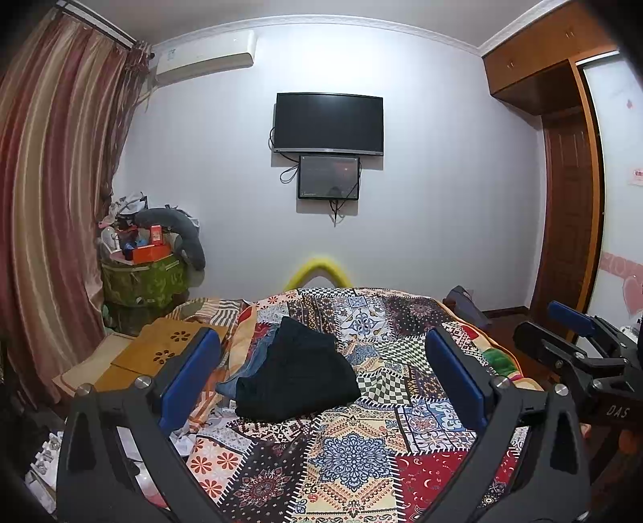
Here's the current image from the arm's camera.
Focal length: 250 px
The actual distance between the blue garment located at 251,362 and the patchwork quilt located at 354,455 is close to 0.4m.
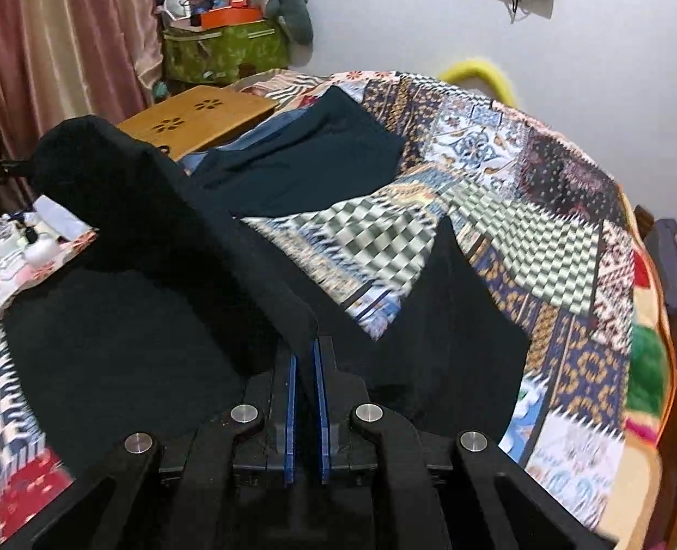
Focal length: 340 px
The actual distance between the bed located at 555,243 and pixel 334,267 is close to 0.4m.
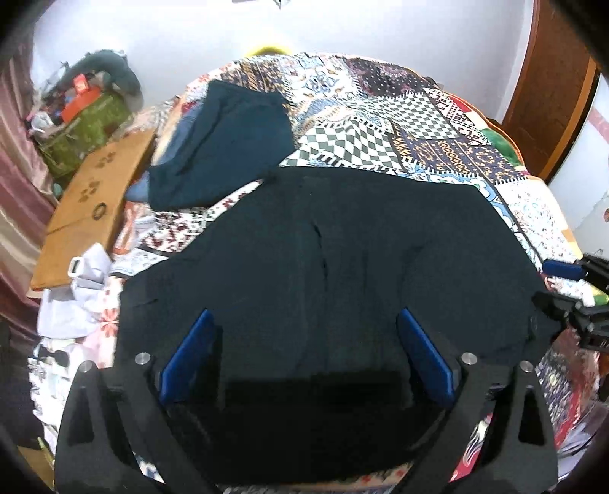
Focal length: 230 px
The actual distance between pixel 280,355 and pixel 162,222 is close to 0.3m.
